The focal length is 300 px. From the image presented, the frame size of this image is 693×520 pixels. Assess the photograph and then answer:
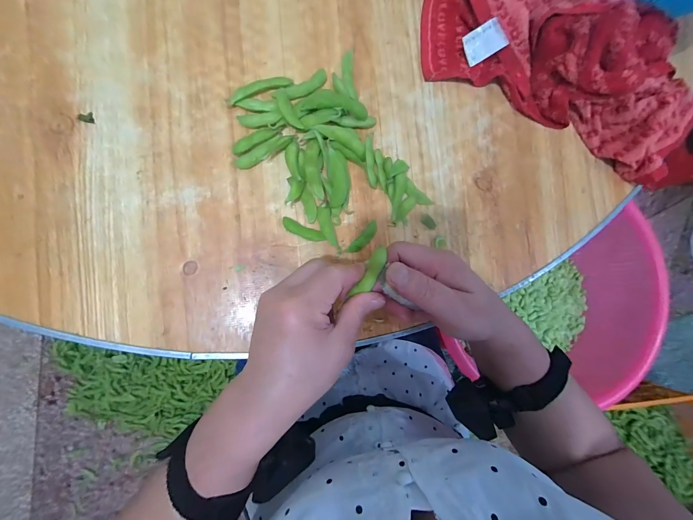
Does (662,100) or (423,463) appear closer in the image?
(423,463)

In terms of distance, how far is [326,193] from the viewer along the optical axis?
28.0 centimetres

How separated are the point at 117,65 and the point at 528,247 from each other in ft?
1.407

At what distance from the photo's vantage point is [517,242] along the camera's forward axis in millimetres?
307

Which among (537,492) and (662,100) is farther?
(662,100)

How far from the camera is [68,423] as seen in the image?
84.3 centimetres

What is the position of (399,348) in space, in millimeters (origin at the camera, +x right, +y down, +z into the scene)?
(82, 138, 461)

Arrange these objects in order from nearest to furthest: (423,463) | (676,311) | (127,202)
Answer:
(423,463) → (127,202) → (676,311)

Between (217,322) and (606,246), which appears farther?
(606,246)

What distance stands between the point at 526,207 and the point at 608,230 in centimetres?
36.6

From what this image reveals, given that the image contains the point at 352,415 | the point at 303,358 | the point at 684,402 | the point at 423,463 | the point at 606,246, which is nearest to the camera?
the point at 303,358

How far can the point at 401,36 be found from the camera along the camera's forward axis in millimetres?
305

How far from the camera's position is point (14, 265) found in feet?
0.813

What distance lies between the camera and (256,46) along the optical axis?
0.935 ft

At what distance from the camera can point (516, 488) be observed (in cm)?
18.2

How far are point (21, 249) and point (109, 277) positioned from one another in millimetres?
71

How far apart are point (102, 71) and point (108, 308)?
0.694ft

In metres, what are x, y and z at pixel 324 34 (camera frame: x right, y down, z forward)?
(-0.022, -0.223, 0.294)

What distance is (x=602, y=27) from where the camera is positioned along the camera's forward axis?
0.847ft

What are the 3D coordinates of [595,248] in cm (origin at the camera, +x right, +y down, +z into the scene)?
(47.1, -2.2, 56.1)

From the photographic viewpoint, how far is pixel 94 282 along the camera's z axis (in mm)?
258

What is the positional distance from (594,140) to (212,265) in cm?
41.0

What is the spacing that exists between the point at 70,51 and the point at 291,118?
20.2cm
